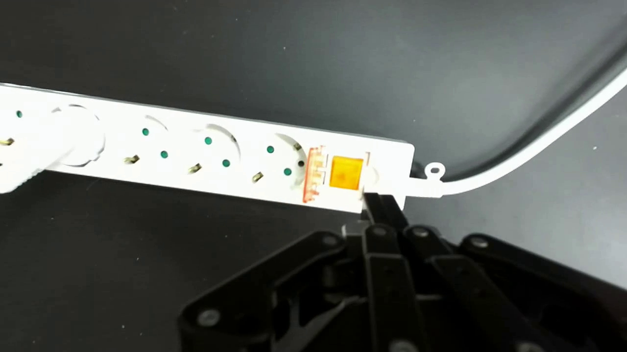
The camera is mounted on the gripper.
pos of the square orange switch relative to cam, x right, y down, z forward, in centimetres (2.0, -0.3, 23.0)
